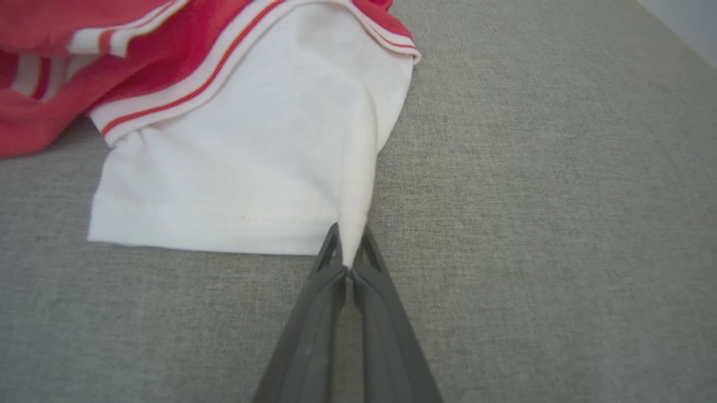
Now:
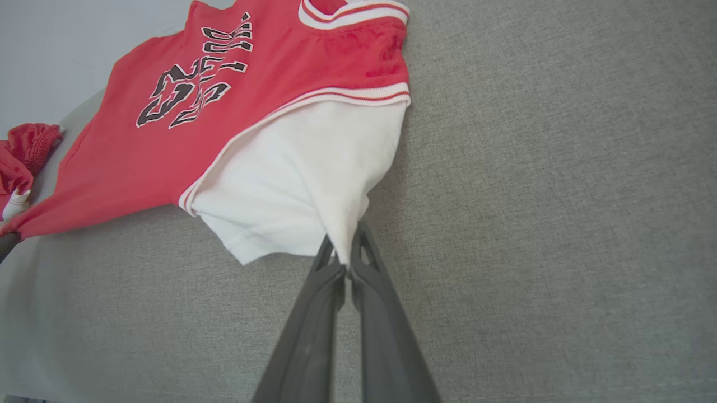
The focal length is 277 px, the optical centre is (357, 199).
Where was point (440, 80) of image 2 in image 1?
[473, 185]
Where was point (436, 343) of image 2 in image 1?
out of view
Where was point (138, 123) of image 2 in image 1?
out of view
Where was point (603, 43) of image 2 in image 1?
[658, 206]
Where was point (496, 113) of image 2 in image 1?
[548, 267]
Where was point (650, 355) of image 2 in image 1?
out of view
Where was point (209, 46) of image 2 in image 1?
out of view
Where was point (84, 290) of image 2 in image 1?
out of view
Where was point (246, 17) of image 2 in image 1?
out of view
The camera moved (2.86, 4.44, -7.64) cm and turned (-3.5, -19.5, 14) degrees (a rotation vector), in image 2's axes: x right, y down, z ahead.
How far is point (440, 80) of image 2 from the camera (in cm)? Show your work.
Same point in image 1: (473, 185)
Lens distortion: small
Corrected for the turn = (473, 185) rotated by (3.5, 19.5, -14) degrees = (597, 114)
Shift in x = 597 − 440 = 157 px
Pixels from centre = 597 − 357 = 240 px
Depth = (focal length × move right − pixels from centre × move ahead) ÷ shift = (277 × 2.86 − 240 × (-7.64)) ÷ 157 = (792.22 − (-1833.6)) ÷ 157 = 2625.82 ÷ 157 = 16.7 cm
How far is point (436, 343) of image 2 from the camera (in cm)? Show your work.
Same point in image 1: out of view, so can't triangulate
Depth by eye ≈ 13.3 cm
